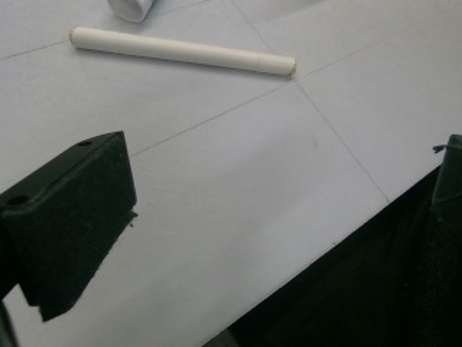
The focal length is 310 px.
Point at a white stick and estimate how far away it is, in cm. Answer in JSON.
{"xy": [182, 49], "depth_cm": 20.5}
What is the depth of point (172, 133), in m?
0.19
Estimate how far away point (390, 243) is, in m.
0.24
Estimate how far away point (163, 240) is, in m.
0.17
